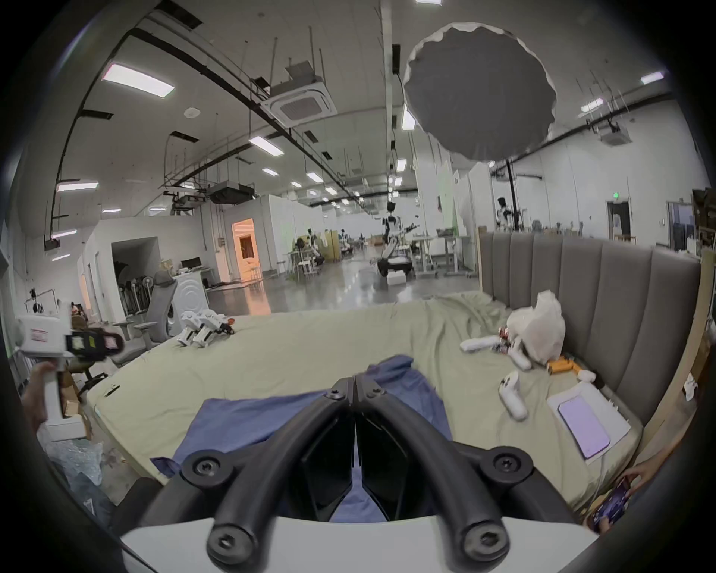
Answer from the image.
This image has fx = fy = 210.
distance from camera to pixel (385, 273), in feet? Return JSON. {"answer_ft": 14.1}
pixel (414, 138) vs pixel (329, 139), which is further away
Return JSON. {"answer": "pixel (329, 139)"}
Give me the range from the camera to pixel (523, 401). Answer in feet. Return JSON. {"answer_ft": 1.1}
